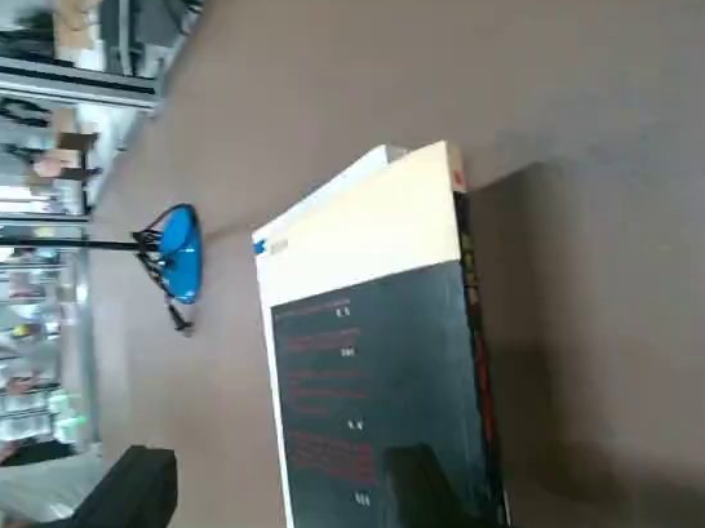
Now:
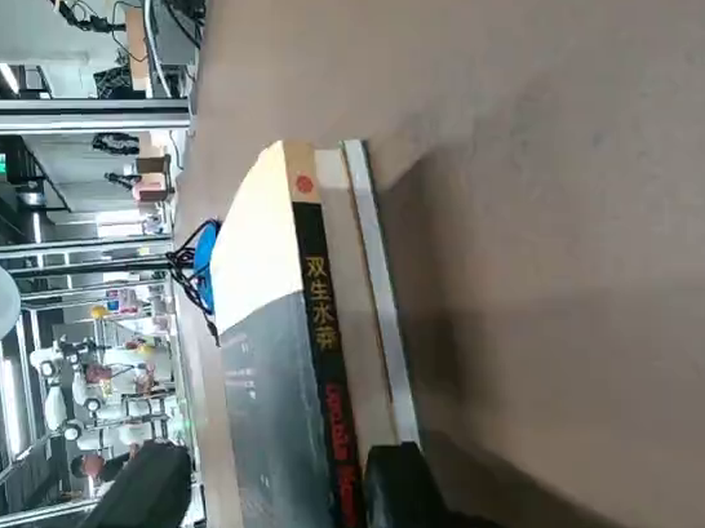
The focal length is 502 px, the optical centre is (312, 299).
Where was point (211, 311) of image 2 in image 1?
[178, 294]
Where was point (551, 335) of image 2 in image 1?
[648, 302]
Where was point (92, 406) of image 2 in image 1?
out of view
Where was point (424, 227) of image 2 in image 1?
[517, 223]
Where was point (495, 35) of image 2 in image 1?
[618, 90]
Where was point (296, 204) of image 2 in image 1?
[455, 193]
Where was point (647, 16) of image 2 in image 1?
out of view
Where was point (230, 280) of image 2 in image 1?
[314, 255]
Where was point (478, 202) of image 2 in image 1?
[583, 207]
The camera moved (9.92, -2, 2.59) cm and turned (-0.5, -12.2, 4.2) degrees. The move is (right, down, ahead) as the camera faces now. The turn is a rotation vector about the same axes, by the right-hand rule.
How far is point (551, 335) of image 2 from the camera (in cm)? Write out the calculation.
In image 1: (648, 302)
Lens distortion: small
Without the rotation = (648, 302) rotated by (0.5, 12.2, -4.2) degrees = (831, 264)
Shift in x = 831 - 551 = 280 px
Pixels from centre = 831 - 312 = 519 px
Depth = (focal length · move right - pixels from centre · move ahead) / shift = (502 · 9.92 - 519 · 2.59) / 280 = (4979.84 - 1344.21) / 280 = 3635.63 / 280 = 13.0 cm
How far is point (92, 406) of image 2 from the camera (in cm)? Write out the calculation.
In image 1: out of view, so can't triangulate
Depth by eye ≈ 316.6 cm
